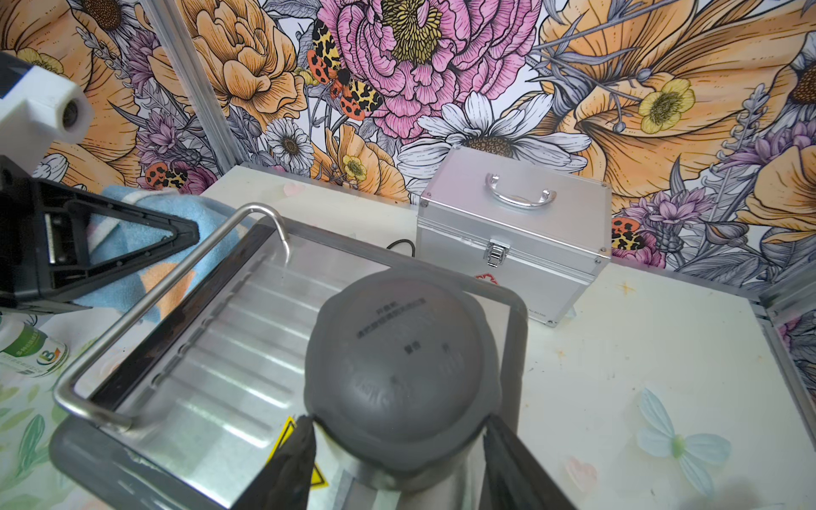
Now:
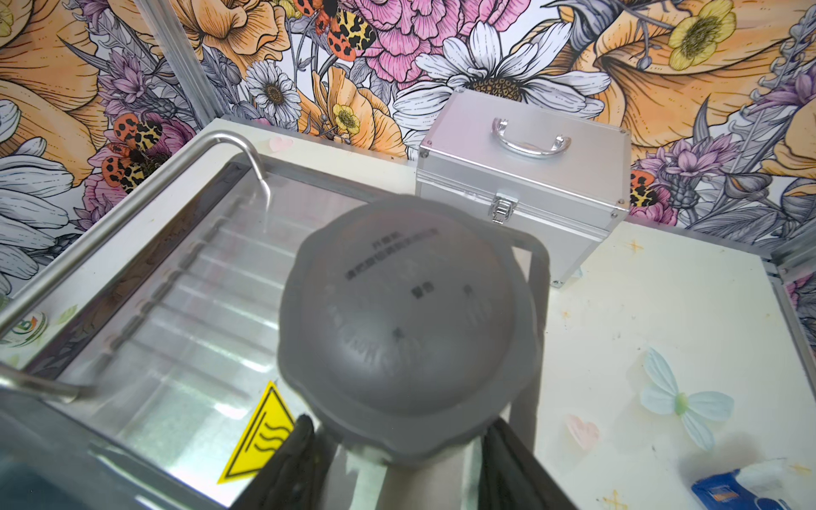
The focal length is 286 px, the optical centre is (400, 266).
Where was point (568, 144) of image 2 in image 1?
[554, 196]
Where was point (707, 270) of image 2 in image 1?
[697, 313]
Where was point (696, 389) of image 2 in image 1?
[692, 431]
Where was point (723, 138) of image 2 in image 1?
[698, 191]
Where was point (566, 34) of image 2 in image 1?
[549, 103]
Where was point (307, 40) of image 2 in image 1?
[322, 102]
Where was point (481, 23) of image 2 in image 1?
[474, 93]
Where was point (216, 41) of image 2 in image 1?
[242, 101]
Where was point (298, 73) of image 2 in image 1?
[313, 129]
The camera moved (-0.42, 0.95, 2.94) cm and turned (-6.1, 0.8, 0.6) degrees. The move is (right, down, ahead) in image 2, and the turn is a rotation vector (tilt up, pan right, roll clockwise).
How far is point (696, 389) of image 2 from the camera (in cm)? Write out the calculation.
In image 1: (692, 431)
Lens distortion: small, but non-square pixels can throw off triangulation
Estimated depth ~ 37.8 cm
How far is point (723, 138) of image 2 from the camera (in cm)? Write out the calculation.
In image 1: (698, 191)
Lens distortion: small
With the camera's turn undone = (698, 191) rotated by (6.1, -0.8, -0.6) degrees = (699, 156)
Parallax in x = 699 - 723 = -24 px
Pixels from centre = 699 - 400 = 299 px
Depth = (focal length * move right - pixels from centre * move ahead) / parallax = (286 * (-0.42) - 299 * 2.94) / (-24) = (-120.12 - 879.06) / (-24) = -999.18 / (-24) = 41.6 cm
